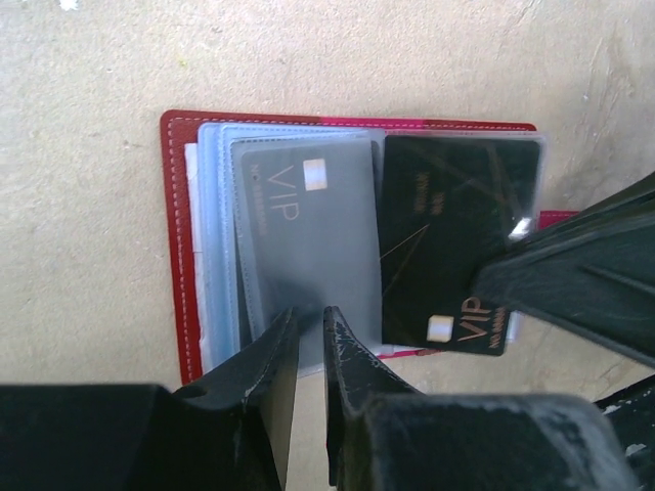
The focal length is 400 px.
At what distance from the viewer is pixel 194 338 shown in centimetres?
15.0

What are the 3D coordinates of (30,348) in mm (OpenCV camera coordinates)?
(-104, 34, 135)

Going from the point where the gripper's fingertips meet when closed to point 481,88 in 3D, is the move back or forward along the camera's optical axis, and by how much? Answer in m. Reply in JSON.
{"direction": "forward", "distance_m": 0.029}

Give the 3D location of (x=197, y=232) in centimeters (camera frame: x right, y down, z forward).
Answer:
(-4.7, -0.6, 13.9)

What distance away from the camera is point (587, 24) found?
0.629 ft

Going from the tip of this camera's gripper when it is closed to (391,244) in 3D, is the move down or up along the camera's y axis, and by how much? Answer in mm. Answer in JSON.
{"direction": "up", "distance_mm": 26}

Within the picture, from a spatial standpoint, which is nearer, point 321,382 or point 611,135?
point 321,382

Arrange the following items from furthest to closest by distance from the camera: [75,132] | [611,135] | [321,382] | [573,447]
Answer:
[611,135], [321,382], [75,132], [573,447]

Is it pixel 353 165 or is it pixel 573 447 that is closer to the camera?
pixel 573 447

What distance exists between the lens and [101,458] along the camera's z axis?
0.030 meters

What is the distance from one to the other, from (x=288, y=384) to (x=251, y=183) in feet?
0.223

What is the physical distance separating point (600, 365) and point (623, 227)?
0.149 meters

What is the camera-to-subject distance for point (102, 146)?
5.23 inches

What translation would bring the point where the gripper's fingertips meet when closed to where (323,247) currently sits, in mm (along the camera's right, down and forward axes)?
(5, -26, 2)

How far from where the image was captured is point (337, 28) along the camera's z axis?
0.152 m

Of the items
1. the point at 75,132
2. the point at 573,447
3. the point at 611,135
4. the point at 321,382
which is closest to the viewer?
the point at 573,447

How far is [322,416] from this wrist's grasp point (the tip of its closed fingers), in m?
0.058

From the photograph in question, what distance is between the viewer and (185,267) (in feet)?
0.472

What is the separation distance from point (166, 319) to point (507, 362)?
0.557ft

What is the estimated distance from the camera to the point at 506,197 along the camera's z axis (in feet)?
0.479

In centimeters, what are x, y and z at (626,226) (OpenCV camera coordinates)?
(9.4, -0.7, 12.5)

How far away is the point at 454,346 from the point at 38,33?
0.596 feet

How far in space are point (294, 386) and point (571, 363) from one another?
0.181m

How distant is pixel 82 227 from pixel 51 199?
0.013 m

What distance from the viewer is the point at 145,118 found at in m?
0.136

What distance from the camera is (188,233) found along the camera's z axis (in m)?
0.141

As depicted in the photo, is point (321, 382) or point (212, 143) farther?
point (321, 382)
